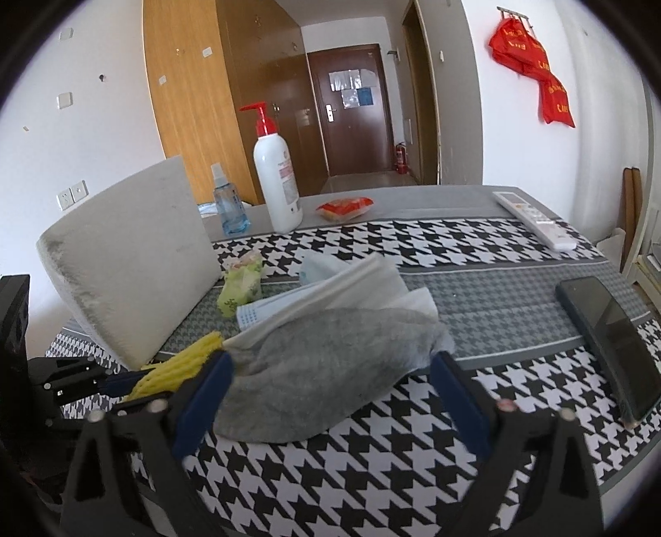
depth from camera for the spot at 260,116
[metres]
Roughly 0.288 m.
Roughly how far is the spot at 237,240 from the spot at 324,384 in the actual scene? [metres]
Around 0.321 m, point to point.
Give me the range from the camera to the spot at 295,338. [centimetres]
Maybe 14.4 cm.
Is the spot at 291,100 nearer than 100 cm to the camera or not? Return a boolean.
False
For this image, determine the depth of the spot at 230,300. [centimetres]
Its depth is about 21.8 cm.
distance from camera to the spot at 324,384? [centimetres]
Estimated at 12.7 cm.
